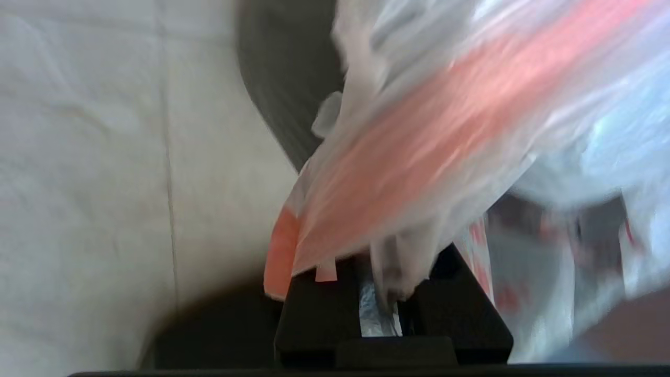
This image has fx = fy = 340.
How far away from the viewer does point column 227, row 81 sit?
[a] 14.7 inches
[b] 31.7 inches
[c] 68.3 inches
[a]
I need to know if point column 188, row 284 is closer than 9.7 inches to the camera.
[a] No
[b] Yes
[a]
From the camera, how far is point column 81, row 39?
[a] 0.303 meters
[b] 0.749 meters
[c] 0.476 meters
[a]
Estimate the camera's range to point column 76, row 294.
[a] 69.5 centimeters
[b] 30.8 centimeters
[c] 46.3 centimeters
[c]
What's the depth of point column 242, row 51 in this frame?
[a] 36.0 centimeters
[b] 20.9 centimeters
[a]
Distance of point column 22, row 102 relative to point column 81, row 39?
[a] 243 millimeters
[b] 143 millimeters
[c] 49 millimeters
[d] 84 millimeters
[d]
